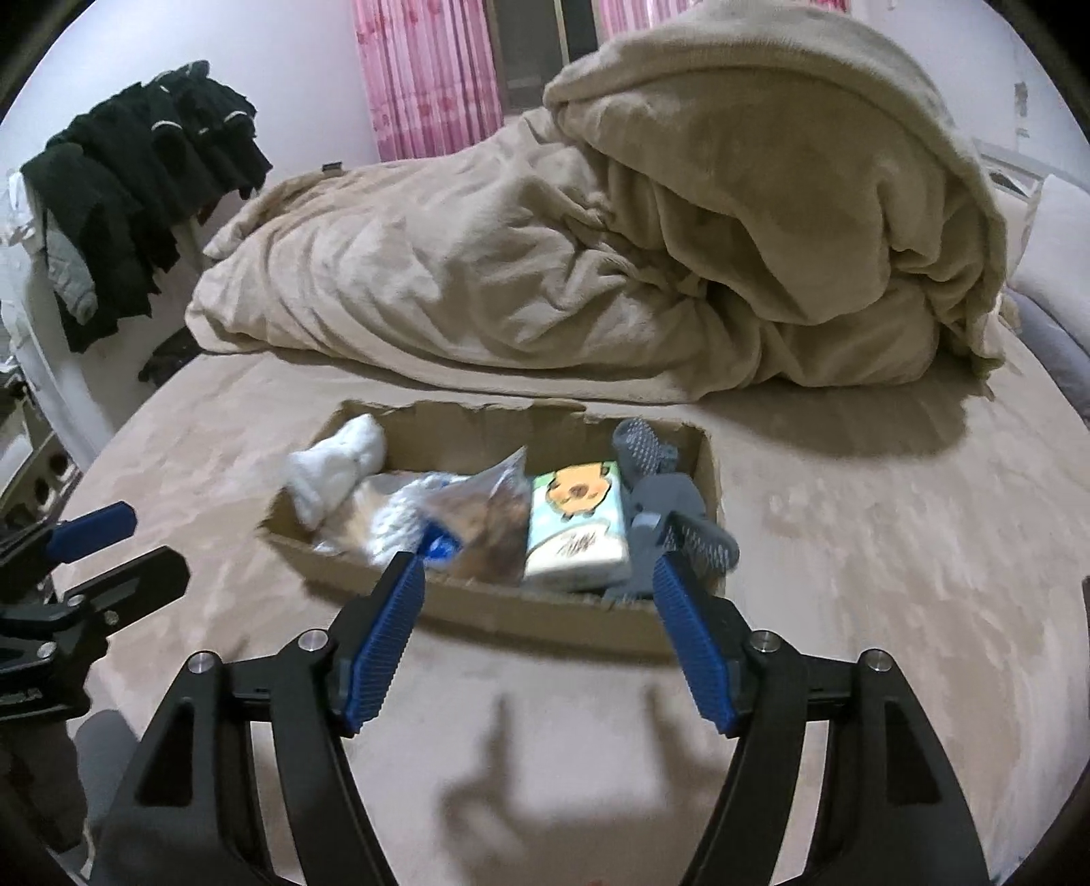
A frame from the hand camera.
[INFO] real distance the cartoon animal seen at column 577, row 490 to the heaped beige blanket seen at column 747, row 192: 21 centimeters.
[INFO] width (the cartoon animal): 3 centimeters.
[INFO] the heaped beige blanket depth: 21 centimeters.
